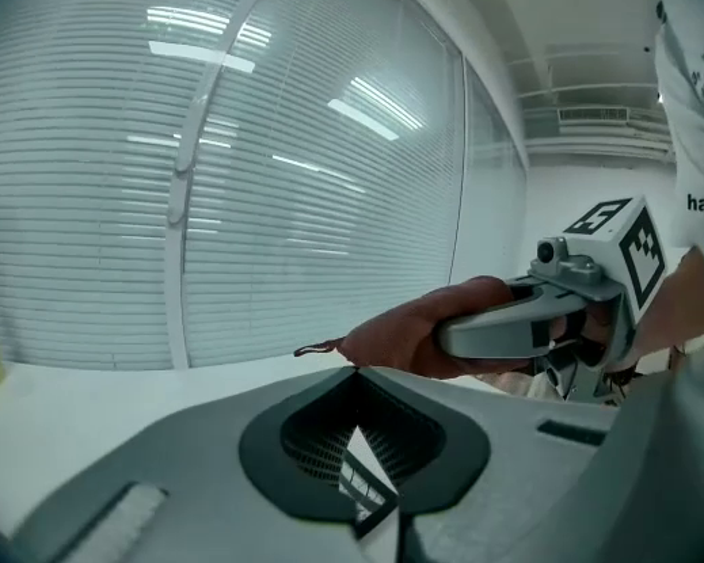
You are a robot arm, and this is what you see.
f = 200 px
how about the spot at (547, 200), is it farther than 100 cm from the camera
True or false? true
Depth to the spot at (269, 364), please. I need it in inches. 18.2 in
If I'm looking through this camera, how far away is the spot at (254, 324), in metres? 0.484 m
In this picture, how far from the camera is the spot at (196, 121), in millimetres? 283 mm
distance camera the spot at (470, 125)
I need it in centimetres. 87.3 cm
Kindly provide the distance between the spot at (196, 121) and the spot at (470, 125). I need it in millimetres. 1276 mm
